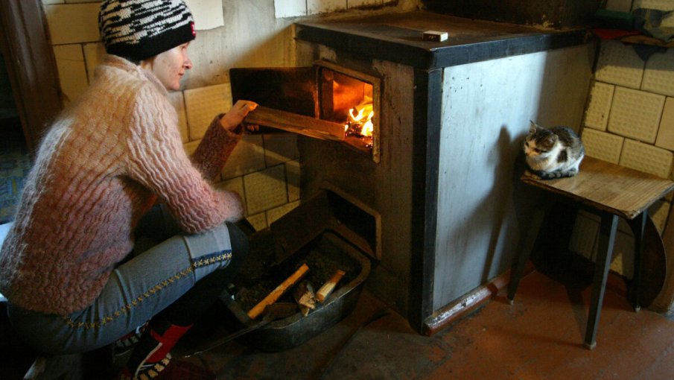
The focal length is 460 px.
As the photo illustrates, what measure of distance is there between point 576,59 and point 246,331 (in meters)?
1.60

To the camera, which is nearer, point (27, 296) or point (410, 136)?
point (27, 296)

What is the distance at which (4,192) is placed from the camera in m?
3.04

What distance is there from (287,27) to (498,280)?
56.4 inches

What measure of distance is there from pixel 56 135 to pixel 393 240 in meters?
1.17

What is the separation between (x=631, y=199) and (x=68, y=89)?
1953mm

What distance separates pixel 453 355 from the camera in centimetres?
171

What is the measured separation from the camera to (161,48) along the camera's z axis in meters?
1.27

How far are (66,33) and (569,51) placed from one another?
179 centimetres

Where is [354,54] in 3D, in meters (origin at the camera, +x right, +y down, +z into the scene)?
(0.06, -0.49, 1.67)

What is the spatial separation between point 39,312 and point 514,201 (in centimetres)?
166

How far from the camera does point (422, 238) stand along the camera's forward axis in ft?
5.34

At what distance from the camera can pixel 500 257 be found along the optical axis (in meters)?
2.00

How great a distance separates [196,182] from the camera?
1297mm

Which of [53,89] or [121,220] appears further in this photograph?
[53,89]

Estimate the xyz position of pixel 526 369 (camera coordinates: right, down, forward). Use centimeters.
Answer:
(68, 64, 164)

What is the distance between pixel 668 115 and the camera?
1689 mm

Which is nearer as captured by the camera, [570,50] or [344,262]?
[570,50]

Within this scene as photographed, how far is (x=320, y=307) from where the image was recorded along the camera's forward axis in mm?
1693

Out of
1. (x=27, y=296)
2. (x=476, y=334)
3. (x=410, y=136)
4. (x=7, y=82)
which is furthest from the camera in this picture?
(x=7, y=82)

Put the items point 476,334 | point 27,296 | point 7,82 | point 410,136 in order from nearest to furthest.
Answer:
point 27,296 < point 410,136 < point 476,334 < point 7,82

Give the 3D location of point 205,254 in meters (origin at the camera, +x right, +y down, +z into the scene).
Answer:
(-0.39, 0.19, 1.37)

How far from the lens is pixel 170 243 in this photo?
134 cm
